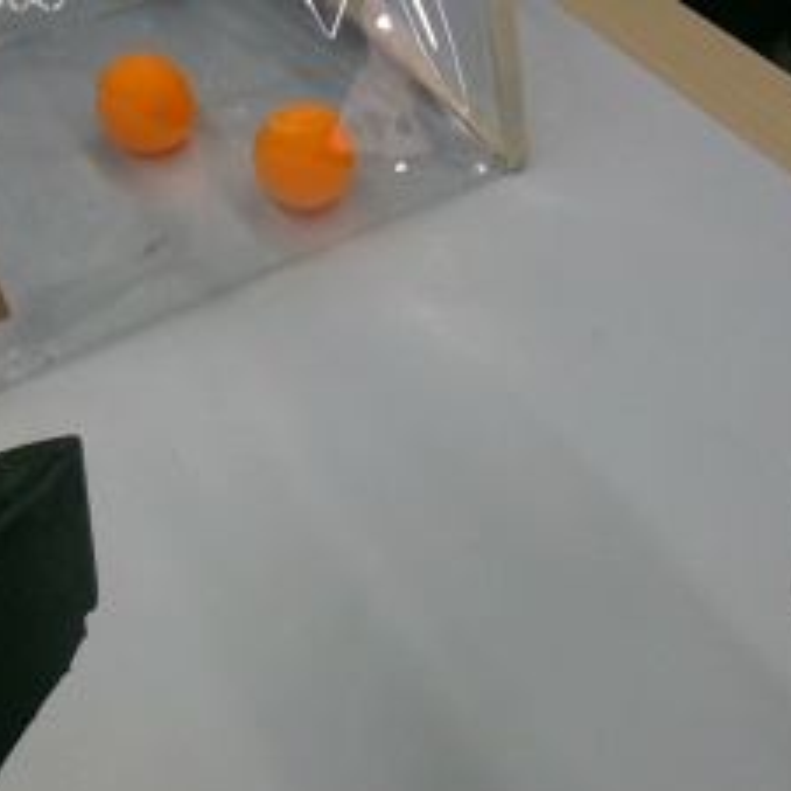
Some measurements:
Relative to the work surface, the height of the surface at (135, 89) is 2.8 centimetres.
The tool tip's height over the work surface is 12.4 centimetres.
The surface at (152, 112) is 2.0 centimetres above the work surface.
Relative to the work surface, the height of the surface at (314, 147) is 3.6 centimetres.
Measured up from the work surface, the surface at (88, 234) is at 0.0 centimetres.
